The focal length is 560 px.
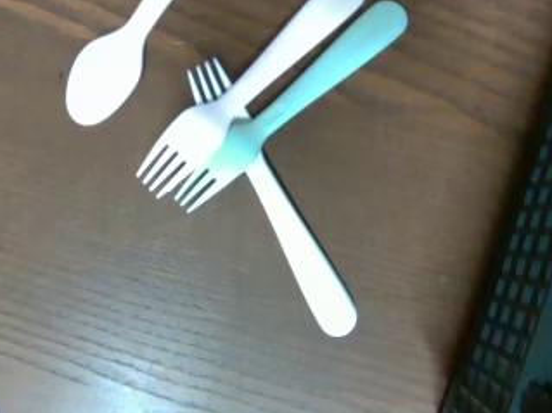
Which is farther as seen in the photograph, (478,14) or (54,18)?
(478,14)

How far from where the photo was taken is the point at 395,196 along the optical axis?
31.1 cm

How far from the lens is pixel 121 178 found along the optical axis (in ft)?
0.971

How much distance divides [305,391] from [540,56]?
22.7cm

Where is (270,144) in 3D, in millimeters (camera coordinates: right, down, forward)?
(-3, -33, 304)

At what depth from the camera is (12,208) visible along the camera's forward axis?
290 millimetres

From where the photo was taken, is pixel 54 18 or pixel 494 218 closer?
pixel 54 18

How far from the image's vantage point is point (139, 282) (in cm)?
29.7

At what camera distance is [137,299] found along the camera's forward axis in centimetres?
29.7

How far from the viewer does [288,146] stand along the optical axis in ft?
1.000

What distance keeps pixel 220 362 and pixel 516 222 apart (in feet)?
0.571

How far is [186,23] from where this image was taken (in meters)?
0.300

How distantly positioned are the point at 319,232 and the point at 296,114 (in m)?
0.065

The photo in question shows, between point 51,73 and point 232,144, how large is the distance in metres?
0.105

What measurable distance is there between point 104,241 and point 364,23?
0.182m

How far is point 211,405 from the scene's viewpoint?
0.984ft

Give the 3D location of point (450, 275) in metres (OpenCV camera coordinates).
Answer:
(0.096, 0.038, 0.313)

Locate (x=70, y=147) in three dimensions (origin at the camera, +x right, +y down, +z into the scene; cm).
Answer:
(-10.9, -3.1, 29.3)

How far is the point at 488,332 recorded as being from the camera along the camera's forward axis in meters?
0.289

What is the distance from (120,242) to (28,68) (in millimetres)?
104
